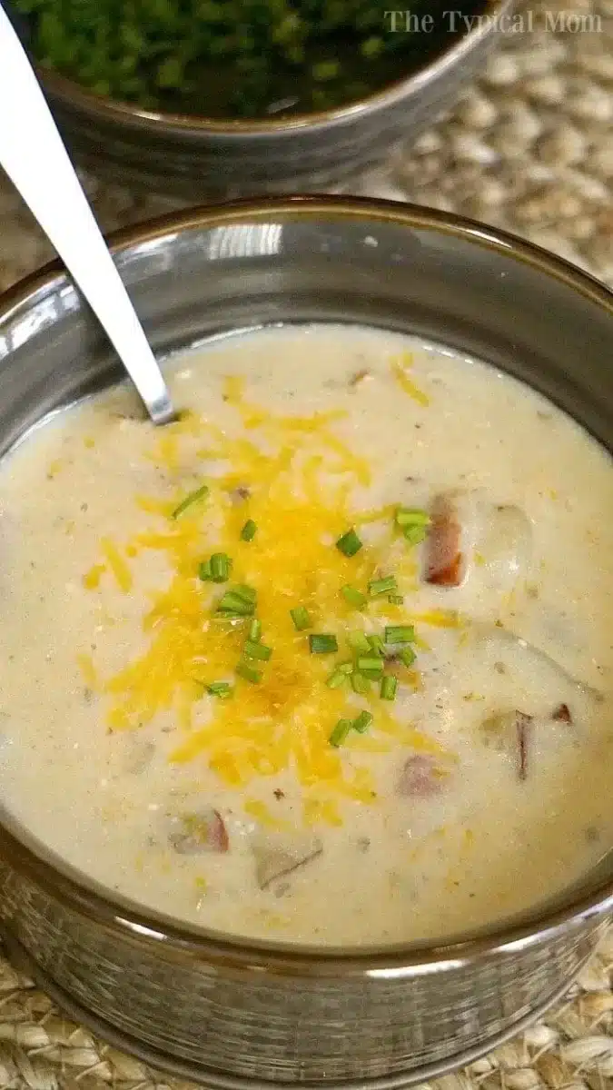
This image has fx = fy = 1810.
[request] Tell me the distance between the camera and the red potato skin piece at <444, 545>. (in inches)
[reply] The range from the camera to the red potato skin piece at <444, 545> is 11.3 inches.
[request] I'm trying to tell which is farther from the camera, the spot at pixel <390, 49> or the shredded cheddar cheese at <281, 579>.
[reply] In this photo, of the spot at pixel <390, 49> and the shredded cheddar cheese at <281, 579>, the more distant one is the spot at pixel <390, 49>.
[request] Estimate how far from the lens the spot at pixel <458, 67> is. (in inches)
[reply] The distance between the lens and the spot at pixel <458, 67> is 12.2 inches.
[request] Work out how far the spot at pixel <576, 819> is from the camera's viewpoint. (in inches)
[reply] Looking through the camera, the spot at pixel <576, 819> is about 10.6 inches away.
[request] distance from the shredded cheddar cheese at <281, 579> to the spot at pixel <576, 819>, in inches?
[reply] The straight-line distance between the shredded cheddar cheese at <281, 579> and the spot at pixel <576, 819> is 2.3 inches.
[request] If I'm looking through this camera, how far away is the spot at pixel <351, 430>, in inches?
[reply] The z-distance from the camera to the spot at pixel <351, 430> is 11.9 inches.
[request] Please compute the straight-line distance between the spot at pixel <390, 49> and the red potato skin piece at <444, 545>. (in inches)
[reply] As the crow flies, the spot at pixel <390, 49> to the red potato skin piece at <444, 545> is 3.9 inches.
